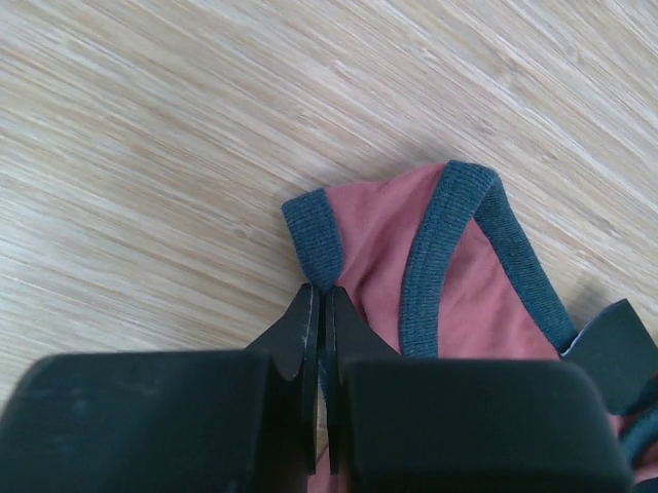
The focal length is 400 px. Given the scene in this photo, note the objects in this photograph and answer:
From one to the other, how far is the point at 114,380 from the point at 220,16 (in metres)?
0.132

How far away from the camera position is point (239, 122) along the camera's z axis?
0.137 m

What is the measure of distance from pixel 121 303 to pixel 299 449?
0.096 meters

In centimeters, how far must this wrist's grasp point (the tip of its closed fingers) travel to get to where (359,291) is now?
1.5

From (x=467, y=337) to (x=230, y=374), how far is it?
159 millimetres

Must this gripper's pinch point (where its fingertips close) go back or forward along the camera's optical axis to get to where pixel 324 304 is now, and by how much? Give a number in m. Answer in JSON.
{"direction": "back", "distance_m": 0.024}

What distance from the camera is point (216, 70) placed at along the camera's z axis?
0.437ft

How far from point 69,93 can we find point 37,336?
0.077 metres

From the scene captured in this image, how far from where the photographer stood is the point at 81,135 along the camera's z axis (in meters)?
0.124

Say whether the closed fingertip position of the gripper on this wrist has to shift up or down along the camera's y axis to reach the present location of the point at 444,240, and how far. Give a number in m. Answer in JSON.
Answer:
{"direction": "up", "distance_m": 0.020}

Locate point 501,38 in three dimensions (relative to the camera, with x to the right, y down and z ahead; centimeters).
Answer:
(6.9, -8.5, 16.2)

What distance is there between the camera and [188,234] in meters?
0.138

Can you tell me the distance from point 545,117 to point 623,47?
0.053 metres

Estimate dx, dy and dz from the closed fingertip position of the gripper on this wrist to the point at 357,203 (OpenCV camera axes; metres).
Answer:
(0.012, -0.033, -0.003)

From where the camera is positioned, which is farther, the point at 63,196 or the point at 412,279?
the point at 412,279

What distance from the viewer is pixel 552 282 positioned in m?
0.187

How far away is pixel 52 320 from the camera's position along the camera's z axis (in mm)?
129

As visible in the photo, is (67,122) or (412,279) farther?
(412,279)

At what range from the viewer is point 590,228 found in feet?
0.622

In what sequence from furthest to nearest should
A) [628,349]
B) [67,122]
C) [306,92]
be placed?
[628,349]
[306,92]
[67,122]

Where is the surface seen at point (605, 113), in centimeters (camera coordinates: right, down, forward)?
(12.6, -6.1, 18.3)

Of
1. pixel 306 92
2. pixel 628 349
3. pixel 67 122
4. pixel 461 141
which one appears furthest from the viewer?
pixel 628 349

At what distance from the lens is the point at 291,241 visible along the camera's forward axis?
14.8cm

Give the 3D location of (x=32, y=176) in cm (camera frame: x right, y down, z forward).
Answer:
(-9.1, -2.1, 12.2)

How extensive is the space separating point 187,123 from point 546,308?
166 mm

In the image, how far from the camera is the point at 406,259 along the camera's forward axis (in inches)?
6.11

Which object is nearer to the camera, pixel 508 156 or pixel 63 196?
pixel 63 196
